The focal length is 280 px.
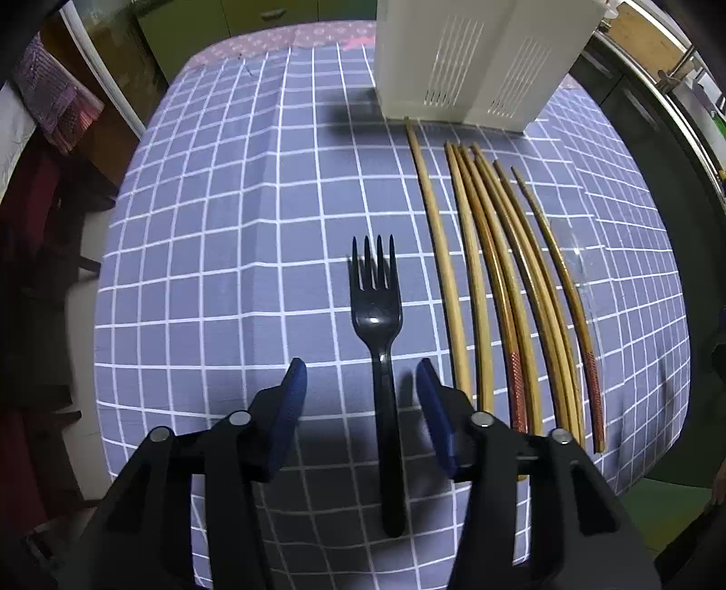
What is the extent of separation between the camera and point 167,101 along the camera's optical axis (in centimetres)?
20.0

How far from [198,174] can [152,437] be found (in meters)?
0.188

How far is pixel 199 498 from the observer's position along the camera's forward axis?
4.70 inches

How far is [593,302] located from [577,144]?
0.637ft

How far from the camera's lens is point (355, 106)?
193mm

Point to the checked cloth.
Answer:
[227, 272]

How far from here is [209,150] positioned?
7.06 inches

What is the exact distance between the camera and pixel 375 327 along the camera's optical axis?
0.488 ft

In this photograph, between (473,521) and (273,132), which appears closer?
(473,521)

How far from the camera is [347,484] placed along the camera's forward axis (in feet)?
0.431

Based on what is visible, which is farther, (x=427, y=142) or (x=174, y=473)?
(x=427, y=142)

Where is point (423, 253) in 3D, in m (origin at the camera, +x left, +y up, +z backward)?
(-0.038, 0.026, -0.164)

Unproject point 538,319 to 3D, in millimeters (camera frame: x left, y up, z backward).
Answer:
(-116, -14, -155)

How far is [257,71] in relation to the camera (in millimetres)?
208

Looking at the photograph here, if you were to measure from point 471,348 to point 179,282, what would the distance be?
0.187 m

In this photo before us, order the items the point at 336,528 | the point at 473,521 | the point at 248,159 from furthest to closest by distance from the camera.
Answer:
the point at 248,159 → the point at 336,528 → the point at 473,521

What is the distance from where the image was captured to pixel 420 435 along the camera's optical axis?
140mm

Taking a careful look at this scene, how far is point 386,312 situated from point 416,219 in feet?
0.208
